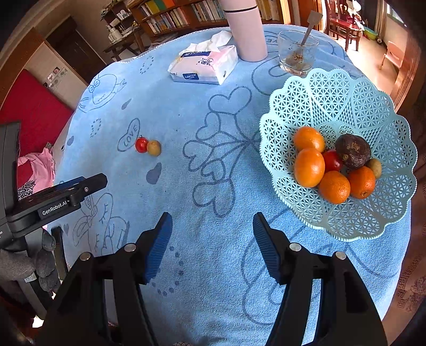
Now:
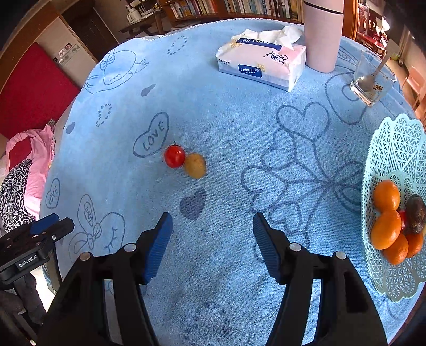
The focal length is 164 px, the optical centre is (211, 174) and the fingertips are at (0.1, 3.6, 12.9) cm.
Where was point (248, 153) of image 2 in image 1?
[187, 133]
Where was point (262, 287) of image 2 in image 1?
[201, 226]
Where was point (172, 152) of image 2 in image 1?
[140, 142]
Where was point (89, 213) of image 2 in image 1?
[89, 200]
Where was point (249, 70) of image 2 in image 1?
[190, 76]
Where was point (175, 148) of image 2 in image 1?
[141, 139]
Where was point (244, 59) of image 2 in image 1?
[185, 69]
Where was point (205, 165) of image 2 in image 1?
[160, 147]
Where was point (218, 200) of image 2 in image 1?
[168, 167]
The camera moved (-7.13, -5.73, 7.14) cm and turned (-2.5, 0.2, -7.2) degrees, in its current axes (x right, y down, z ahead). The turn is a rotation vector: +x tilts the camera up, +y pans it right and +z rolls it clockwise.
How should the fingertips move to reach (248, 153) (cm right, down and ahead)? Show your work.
Match in image 1: (187, 133)
Lens distortion: small
Without the rotation = (187, 133) rotated by (2.5, -0.2, 7.2) degrees = (192, 123)
Disparity in x = 192 - 248 = -56 px
Pixels from centre = 192 - 211 = -19 px
Depth = (focal length * move right - pixels from centre * move ahead) / disparity = (164 * (-7.13) - (-19) * 7.14) / (-56) = (-1169.32 - (-135.66)) / (-56) = -1033.66 / (-56) = 18.5 cm
Right of the camera ≈ 4.3 cm
Down from the camera ≈ -2.4 cm
From the fingertips = (right, down, depth) - fingertips = (4.3, -2.4, 18.5) - (0.1, 3.6, 12.9) = (4.2, -6.0, 5.6) cm
Between the fingers? no
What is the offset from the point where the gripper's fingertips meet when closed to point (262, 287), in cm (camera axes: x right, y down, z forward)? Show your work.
Match in image 1: (201, 226)
Lens distortion: too large to triangulate
Estimated depth ≈ 12.9 cm
Right of the camera ≈ 5.1 cm
Down from the camera ≈ 11.2 cm
From the fingertips = (right, down, depth) - fingertips = (5.1, 11.2, 12.9) - (0.1, 3.6, 12.9) = (5.0, 7.6, 0.0) cm
Between the fingers? no
